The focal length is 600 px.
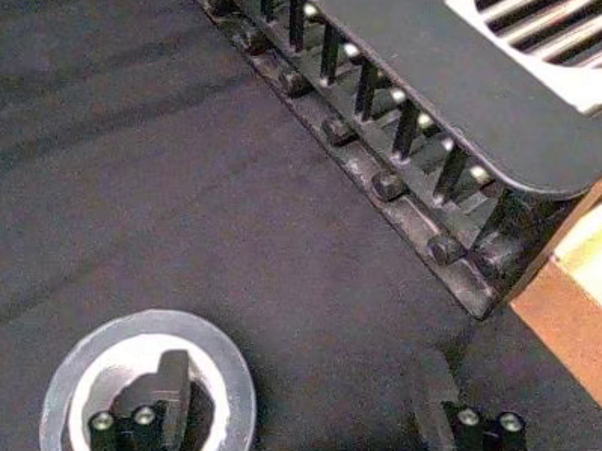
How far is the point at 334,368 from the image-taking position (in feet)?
0.652

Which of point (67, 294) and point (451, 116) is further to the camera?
point (67, 294)

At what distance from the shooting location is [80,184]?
0.235 metres

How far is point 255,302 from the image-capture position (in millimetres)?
210

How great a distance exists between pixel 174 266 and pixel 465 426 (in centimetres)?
11.3

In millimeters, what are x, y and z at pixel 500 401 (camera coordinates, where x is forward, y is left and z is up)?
(194, -63, -56)

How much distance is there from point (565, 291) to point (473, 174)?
62 millimetres

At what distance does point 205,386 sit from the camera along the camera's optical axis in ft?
0.579

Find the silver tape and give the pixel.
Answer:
(236,389)

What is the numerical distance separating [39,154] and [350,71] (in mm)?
134

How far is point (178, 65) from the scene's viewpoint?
27.1 cm

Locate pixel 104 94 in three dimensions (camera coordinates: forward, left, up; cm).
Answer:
(26.1, 8.8, 5.9)

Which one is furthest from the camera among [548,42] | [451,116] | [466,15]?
[548,42]

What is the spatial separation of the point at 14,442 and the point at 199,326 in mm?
69

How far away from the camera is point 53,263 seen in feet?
0.711

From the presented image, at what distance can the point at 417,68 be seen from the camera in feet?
0.491

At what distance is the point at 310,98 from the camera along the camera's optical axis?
0.841ft

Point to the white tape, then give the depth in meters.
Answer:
(568, 24), 0.283 meters

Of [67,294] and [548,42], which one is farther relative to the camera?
[548,42]
